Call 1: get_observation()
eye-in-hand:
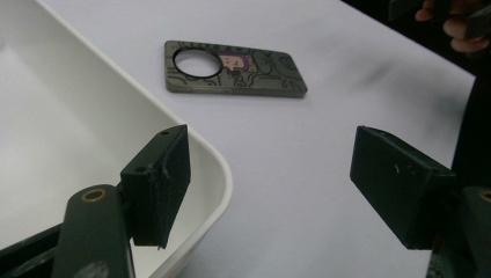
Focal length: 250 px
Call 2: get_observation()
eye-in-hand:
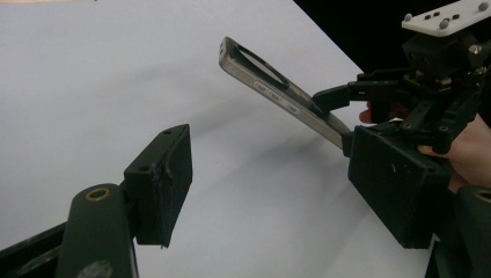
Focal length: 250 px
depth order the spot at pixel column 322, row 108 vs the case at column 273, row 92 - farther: the spot at pixel column 322, row 108
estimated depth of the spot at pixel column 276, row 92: 0.184 m
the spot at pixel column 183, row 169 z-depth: 0.093 m
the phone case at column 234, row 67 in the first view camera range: 0.292 m
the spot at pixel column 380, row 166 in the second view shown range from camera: 0.087 m
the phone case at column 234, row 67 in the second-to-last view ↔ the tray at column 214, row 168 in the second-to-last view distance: 0.205 m
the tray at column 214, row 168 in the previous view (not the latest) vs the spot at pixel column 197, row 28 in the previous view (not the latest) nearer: the tray at column 214, row 168 in the previous view (not the latest)
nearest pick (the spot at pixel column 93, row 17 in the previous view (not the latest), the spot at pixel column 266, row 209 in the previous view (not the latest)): the spot at pixel column 266, row 209 in the previous view (not the latest)
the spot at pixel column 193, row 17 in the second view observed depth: 0.368 m
